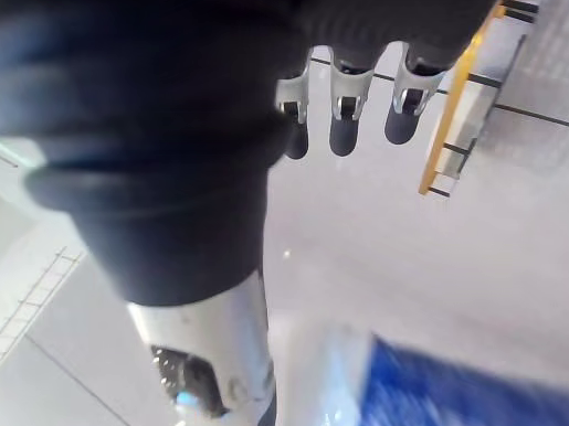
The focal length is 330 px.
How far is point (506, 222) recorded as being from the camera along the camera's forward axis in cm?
62.2

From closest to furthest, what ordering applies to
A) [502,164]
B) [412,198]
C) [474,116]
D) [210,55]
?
[210,55], [474,116], [502,164], [412,198]

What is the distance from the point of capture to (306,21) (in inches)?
2.53

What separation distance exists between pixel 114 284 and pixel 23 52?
0.037m

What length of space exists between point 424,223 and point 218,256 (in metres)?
0.797

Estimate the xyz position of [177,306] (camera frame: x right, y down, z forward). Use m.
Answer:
(-0.020, 0.017, 0.061)

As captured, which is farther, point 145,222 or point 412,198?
point 412,198

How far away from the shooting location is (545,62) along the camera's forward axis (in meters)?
0.365

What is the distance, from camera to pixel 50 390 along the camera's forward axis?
1.095m

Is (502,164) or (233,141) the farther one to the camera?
(502,164)

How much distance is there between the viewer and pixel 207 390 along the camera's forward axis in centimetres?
6.6

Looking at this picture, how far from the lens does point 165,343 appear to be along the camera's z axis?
63 mm

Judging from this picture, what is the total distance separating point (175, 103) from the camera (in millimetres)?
48

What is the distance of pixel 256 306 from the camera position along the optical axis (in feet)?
0.236

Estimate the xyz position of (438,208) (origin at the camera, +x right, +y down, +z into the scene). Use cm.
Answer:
(32.1, -1.0, 70.0)

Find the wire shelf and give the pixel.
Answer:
(467, 75)

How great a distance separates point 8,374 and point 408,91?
1507 millimetres

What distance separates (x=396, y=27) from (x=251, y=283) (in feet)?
0.216
